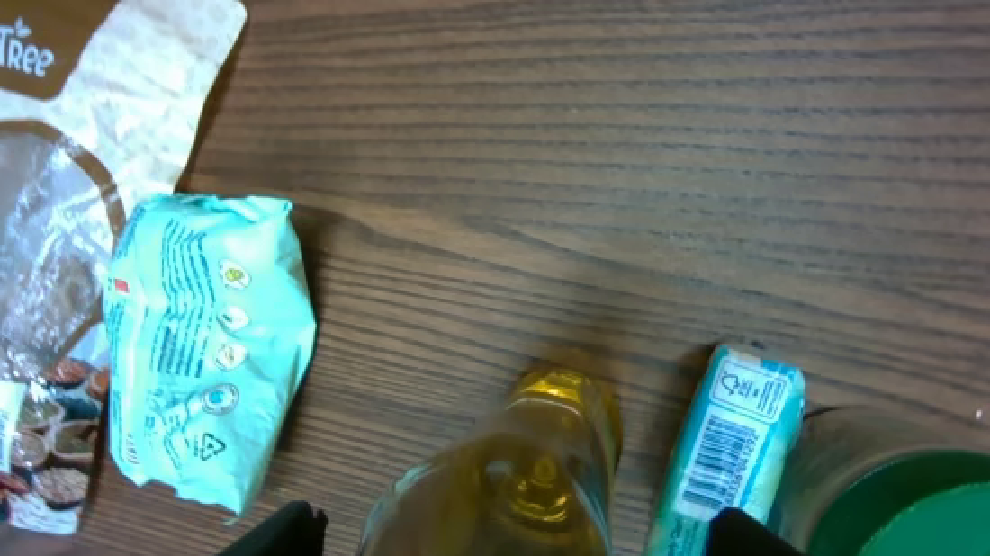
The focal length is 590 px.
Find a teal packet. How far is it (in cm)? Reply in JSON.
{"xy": [742, 421], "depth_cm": 15.5}
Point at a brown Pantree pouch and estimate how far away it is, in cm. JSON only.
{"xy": [87, 72], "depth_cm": 21.4}
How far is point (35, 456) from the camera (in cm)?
22.6
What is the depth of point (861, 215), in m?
0.195
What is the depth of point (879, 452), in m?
0.145
